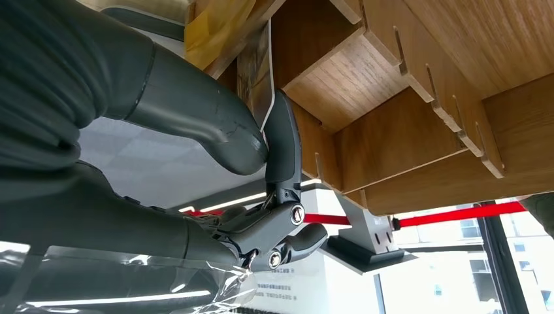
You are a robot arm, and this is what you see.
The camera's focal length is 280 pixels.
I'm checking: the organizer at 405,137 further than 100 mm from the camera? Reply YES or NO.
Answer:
YES
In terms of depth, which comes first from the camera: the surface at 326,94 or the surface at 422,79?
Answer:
the surface at 422,79
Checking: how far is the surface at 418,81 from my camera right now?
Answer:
107 mm
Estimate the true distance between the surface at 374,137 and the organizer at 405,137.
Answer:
23 mm
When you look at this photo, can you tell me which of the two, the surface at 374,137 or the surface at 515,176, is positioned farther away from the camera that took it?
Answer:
the surface at 374,137
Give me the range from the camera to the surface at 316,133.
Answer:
214 mm
